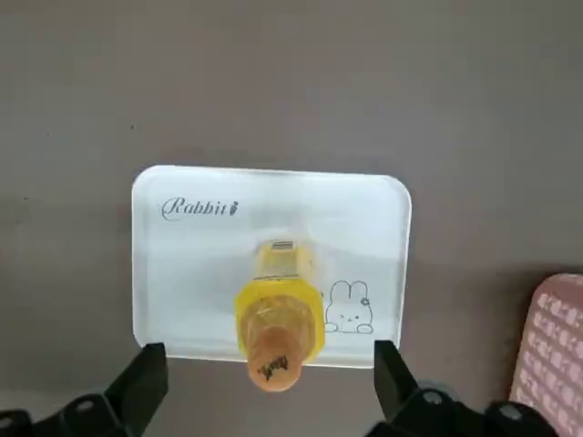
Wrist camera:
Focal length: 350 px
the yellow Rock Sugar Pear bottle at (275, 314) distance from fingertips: 0.06 meters
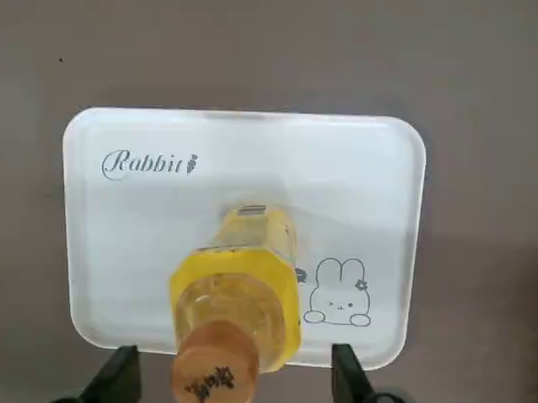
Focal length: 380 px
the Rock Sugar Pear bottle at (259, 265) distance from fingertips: 0.04 meters
